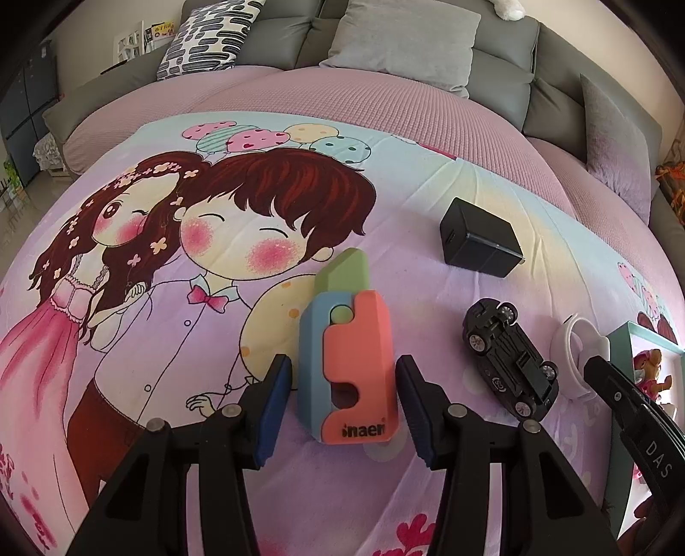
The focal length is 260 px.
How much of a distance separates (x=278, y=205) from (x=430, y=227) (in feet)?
0.35

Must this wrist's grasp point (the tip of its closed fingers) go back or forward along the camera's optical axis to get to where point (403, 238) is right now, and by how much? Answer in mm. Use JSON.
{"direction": "forward", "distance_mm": 37}

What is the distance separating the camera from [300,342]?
0.11 metres

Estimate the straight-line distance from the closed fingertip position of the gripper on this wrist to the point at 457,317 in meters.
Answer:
0.07

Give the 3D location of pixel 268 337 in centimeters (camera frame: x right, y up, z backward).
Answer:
(-3.7, -2.1, -12.8)

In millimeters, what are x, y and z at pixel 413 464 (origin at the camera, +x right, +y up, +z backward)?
(34, -79, -100)

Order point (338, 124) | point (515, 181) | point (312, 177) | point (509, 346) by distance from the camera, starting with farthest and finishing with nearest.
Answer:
point (515, 181)
point (338, 124)
point (312, 177)
point (509, 346)

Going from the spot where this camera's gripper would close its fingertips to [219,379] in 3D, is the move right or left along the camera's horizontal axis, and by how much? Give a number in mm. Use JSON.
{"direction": "left", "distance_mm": 59}

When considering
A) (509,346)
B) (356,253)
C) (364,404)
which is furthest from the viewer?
(356,253)

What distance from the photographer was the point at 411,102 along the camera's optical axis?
367 mm

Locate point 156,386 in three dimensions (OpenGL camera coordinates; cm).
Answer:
(-9.5, -4.7, -10.4)

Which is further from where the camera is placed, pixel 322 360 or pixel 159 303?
pixel 159 303

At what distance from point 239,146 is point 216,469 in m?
0.25

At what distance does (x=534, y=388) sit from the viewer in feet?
0.33

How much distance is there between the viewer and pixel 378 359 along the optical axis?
103mm

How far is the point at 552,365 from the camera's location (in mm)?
106

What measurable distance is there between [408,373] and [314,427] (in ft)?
0.14

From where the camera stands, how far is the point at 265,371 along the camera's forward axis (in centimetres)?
11.9

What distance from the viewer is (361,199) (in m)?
0.18

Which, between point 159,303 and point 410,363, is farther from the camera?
point 159,303

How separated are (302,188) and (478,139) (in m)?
0.33

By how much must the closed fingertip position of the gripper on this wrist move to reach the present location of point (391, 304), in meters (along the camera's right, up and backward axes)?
(0.028, 0.029, -0.011)

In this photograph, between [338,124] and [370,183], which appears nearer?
[370,183]

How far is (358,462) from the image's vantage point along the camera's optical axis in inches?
3.93

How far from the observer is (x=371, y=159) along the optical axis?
21.9 centimetres

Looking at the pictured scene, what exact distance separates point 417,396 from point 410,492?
2.27 inches

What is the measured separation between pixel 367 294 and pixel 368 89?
47.9 cm
